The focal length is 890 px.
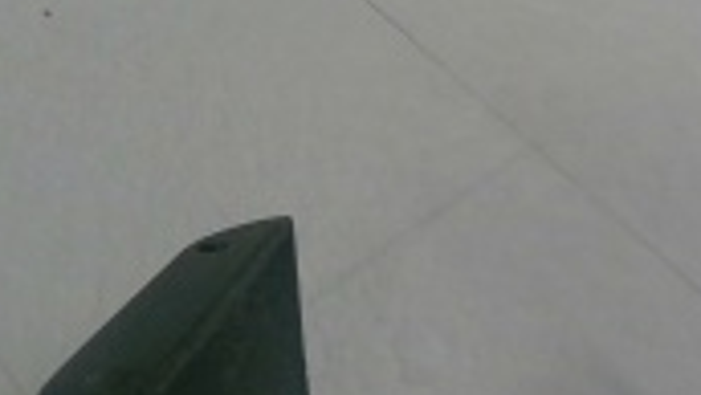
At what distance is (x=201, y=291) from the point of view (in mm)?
82

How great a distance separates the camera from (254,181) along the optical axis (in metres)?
0.165

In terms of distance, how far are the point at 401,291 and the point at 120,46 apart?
0.078m

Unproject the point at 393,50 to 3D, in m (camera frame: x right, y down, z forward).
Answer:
(0.009, -0.030, 0.181)

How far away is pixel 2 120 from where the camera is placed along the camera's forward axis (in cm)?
17.6

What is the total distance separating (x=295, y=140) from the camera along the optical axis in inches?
6.67

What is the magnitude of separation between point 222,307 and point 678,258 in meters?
0.097

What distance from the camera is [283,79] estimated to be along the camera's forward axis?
179 millimetres

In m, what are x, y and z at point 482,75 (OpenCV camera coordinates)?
(0.027, -0.024, 0.176)

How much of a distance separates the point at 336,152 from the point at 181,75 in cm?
3.5

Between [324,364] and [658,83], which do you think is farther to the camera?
[658,83]

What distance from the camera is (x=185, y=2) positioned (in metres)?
0.192

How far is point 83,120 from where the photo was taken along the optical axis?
175 millimetres

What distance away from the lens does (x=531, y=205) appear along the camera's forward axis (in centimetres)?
15.8

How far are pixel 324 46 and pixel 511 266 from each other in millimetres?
62

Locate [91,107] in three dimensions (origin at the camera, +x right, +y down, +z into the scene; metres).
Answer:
(-0.046, -0.016, 0.177)

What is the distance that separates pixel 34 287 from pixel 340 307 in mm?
49

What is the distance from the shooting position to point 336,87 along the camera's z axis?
17.6 centimetres

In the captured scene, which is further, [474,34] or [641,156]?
[474,34]
